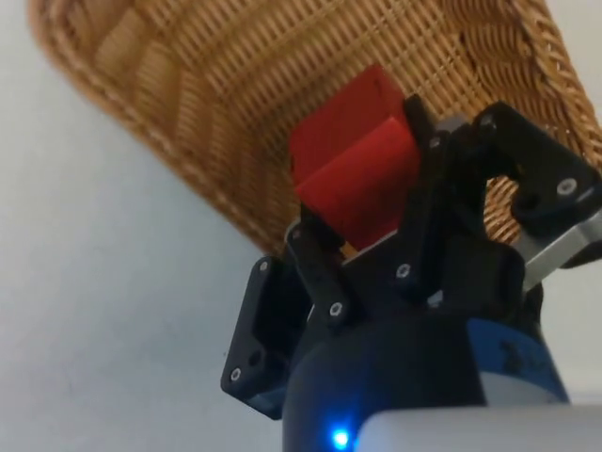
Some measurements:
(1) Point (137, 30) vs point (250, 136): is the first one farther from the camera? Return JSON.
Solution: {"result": false}
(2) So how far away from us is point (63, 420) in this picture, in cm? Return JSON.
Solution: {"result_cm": 48.0}
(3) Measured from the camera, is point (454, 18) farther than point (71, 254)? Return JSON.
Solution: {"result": false}
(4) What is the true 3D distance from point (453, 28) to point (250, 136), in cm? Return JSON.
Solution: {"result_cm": 12.9}
